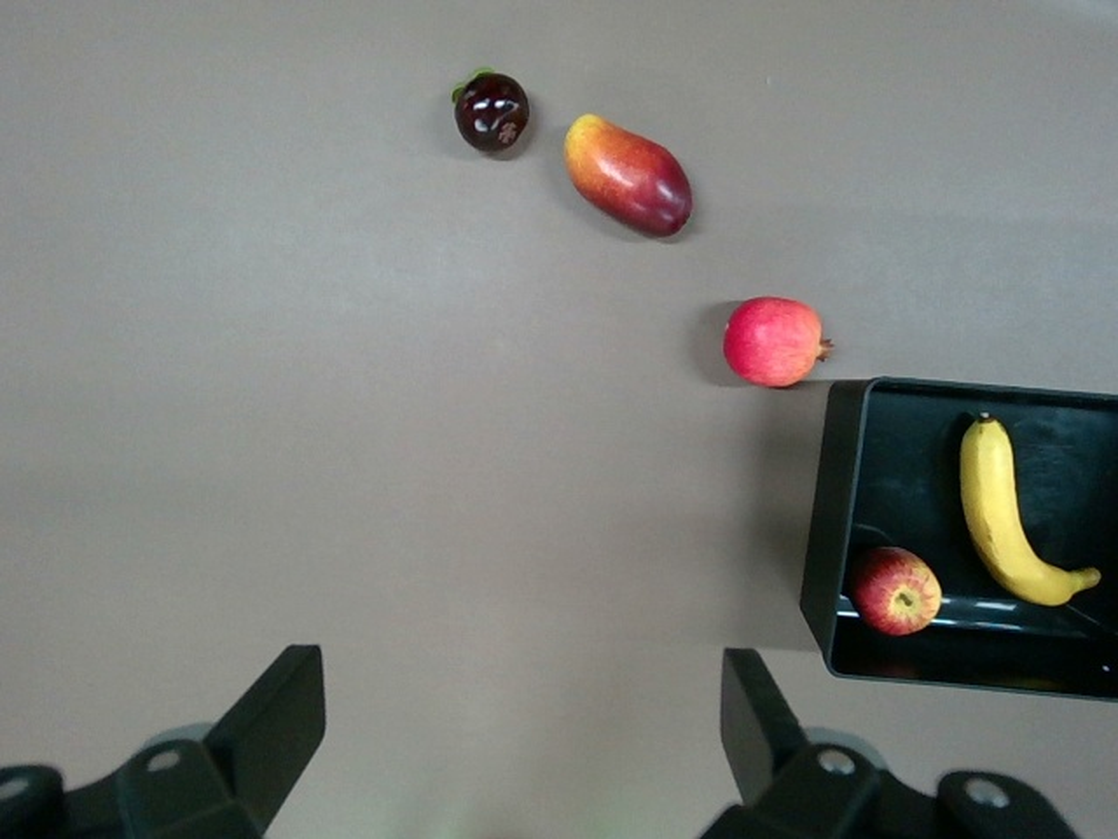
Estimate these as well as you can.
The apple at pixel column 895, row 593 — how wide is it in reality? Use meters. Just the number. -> 0.070
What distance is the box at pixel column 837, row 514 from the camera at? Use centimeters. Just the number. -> 55.1
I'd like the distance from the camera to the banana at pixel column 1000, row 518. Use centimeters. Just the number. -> 56.5
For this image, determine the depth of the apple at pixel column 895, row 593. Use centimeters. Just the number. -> 56.0
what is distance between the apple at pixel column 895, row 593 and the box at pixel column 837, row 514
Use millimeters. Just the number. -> 85
